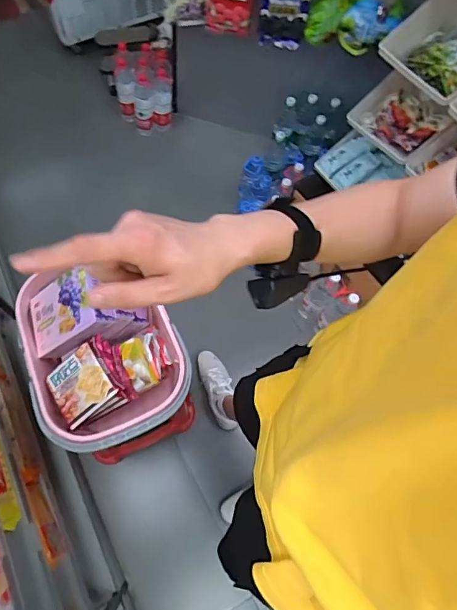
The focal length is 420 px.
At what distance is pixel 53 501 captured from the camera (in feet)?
3.44

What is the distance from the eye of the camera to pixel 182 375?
2.721ft

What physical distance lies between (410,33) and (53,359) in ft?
3.76

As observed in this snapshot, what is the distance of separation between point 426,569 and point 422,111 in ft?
4.24

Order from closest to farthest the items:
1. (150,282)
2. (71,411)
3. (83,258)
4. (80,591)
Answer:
1. (83,258)
2. (150,282)
3. (71,411)
4. (80,591)

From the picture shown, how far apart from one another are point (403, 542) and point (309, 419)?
0.13 m

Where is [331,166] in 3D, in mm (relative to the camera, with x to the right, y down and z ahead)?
(317, -445, 1348)

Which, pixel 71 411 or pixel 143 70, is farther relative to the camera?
pixel 143 70

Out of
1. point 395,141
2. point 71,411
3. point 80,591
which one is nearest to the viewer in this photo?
point 71,411

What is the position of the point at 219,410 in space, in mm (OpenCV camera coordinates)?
(-40, 335, 1424)

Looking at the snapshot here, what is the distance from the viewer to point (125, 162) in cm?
203.5

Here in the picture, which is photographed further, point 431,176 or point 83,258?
point 431,176

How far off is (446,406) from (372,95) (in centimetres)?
119.1

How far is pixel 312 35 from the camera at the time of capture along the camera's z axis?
4.680ft

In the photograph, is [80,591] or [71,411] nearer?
[71,411]

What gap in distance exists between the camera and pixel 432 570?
290mm

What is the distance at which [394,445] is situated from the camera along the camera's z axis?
304 millimetres

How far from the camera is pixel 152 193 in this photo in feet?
7.26

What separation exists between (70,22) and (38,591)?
2192 millimetres

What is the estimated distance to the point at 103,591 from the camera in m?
1.20

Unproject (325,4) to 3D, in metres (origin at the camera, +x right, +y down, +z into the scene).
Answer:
(0.316, -1.002, 1.358)

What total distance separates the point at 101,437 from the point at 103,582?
685 millimetres

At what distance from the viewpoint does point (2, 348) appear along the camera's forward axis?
1.15m
